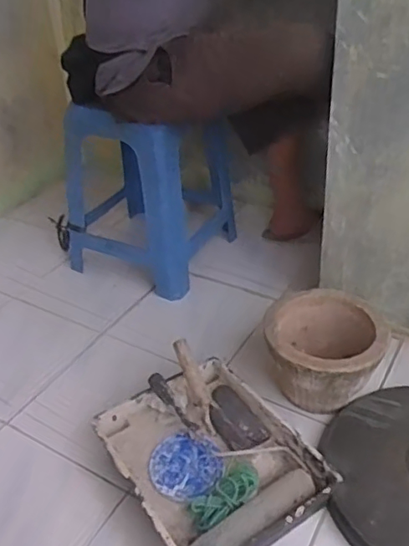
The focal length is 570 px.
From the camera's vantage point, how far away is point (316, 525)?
0.897 m

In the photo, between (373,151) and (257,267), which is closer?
(373,151)

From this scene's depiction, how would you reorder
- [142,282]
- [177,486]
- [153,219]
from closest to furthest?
[177,486] < [153,219] < [142,282]

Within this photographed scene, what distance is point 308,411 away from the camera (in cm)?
107.5

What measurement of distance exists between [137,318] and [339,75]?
0.669m

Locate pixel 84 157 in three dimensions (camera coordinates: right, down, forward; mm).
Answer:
(-298, -286, 1382)

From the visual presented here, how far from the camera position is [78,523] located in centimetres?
90.0

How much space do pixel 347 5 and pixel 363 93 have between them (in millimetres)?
151

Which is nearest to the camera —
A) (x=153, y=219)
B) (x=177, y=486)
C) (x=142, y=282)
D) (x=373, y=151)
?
(x=177, y=486)

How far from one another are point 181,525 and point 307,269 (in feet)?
2.454

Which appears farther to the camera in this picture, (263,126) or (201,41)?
(263,126)

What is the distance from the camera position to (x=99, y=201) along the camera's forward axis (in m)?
1.462

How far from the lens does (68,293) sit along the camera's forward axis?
4.489 feet

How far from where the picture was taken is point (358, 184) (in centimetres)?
109.9

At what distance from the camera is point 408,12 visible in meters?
0.900

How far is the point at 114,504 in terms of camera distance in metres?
0.925

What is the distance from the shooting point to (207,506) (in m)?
0.876

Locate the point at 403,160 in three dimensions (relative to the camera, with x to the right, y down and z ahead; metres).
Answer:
(0.367, -0.209, 1.042)

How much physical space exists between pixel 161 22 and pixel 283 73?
29.9cm

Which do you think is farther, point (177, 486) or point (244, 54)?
point (244, 54)

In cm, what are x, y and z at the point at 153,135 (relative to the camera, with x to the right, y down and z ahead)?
(-10.8, -29.0, 117.8)

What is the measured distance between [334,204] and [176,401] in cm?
50.3

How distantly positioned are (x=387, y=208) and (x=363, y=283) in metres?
0.187
